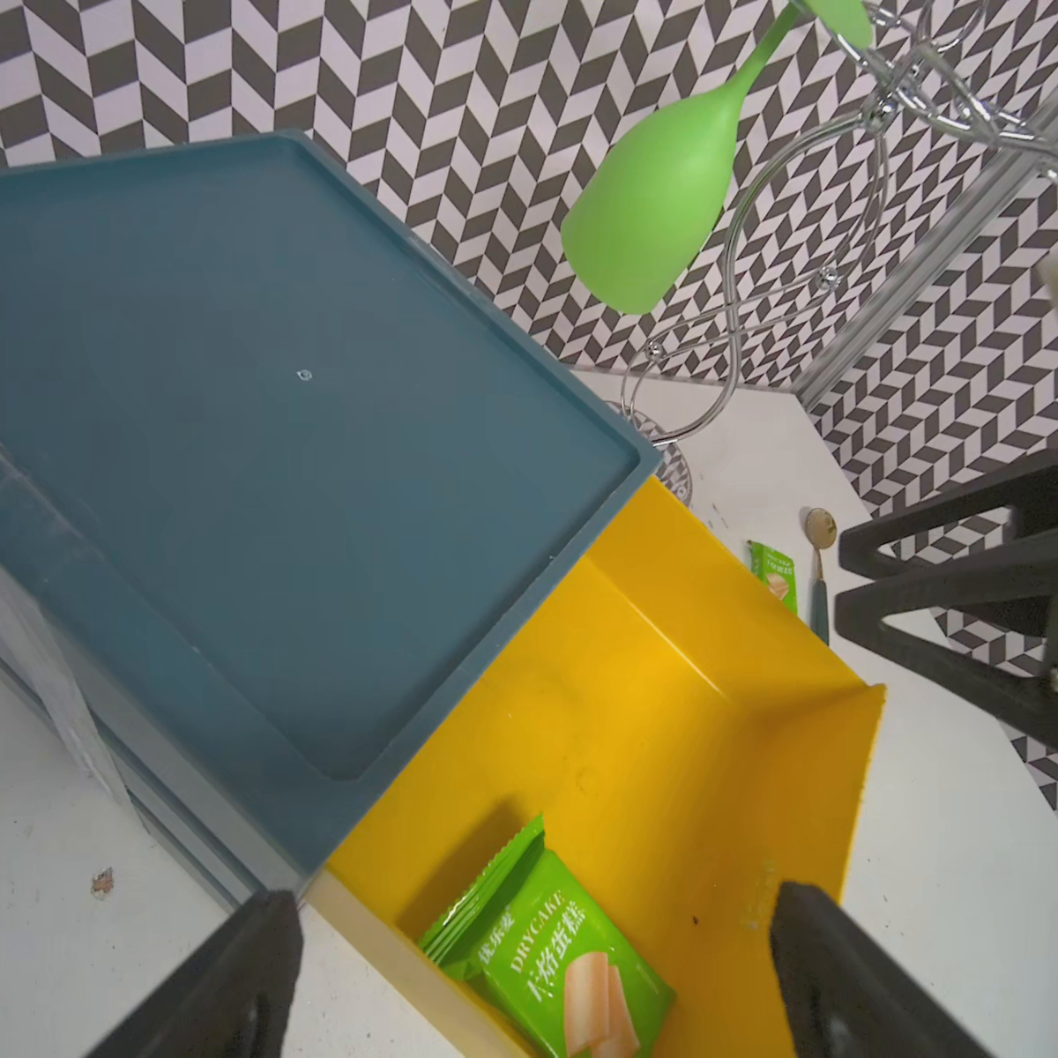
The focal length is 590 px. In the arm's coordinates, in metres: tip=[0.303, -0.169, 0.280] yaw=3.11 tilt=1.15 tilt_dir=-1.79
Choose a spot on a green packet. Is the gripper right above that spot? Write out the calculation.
Green packet: at (554, 963)
Spot straight below the gripper: (423, 922)
Gap right in the picture ≈ 0.072 m
Gap up in the picture ≈ 0.000 m
Picture right, in the arm's axes = (cos(yaw), sin(yaw)) = (cos(3.11), sin(3.11)) = (-1.000, 0.032)
Picture up, in the arm's axes = (-sin(yaw), cos(yaw)) = (-0.032, -1.000)
Move = gap right × picture right + gap up × picture up = 0.072 × (-1.000, 0.032) + 0.000 × (-0.032, -1.000) = (-0.072, 0.002) m
Goal = tip + move = (0.303, -0.169) + (-0.072, 0.002) = (0.231, -0.167) m
Distance to move = √((-0.072)² + 0.002²) = 0.072 m
Lined up (within 0.02 m)? 0.072 ≥ 0.02, so no
